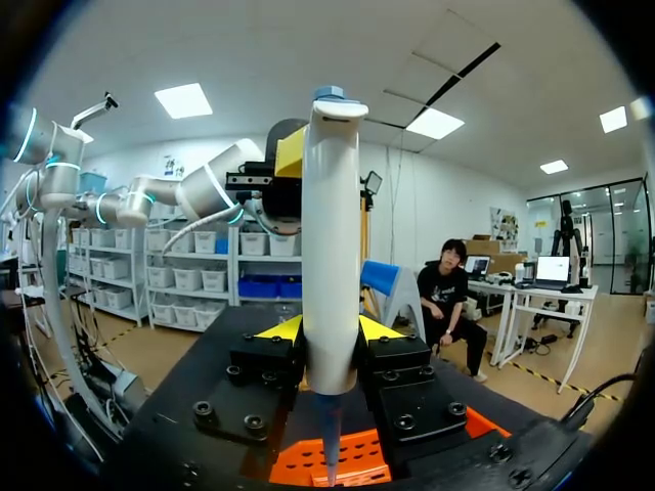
Ranking the point at (280,130) and the point at (405,104) by depth, the farther comes out as the point at (405,104).
Measured from the camera, the farther of the point at (235,102) and the point at (224,80) is the point at (235,102).
The Euclidean distance from the point at (405,104) to the point at (280,130) measures 2.42 meters.
The segment joining the point at (182,273) and the point at (367,417) has a length of 2.35 meters.
Between the point at (182,273) and the point at (387,233), the one closer to the camera is the point at (182,273).
The camera sees the point at (367,417) at a depth of 0.28 meters.
In the real scene, the point at (235,102) and the point at (387,233) are separated by 2.61 meters, point to point.
